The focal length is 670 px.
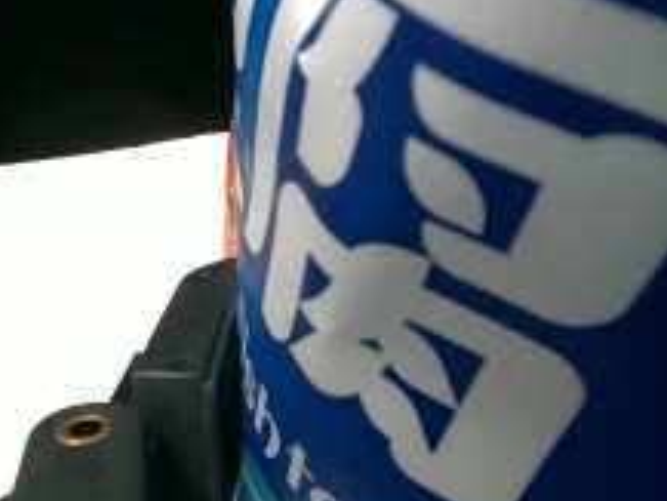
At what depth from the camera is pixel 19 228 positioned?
418 millimetres

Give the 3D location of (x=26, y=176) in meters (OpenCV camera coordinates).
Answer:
(-0.215, -0.052, 0.464)

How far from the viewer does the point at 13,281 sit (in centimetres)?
37.7

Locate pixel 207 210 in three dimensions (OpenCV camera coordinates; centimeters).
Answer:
(-9.0, -2.8, 47.3)

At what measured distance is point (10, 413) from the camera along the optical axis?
1.035 feet

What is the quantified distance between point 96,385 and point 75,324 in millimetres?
44

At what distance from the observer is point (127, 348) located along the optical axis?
35.4 cm

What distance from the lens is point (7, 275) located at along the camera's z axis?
379 millimetres

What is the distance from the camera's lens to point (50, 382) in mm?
330

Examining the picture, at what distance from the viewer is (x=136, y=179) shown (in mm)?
485

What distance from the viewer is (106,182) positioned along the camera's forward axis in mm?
475

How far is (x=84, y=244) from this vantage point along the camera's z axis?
0.415 meters

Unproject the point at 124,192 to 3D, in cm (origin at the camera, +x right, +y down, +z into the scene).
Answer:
(-14.8, -4.1, 47.1)
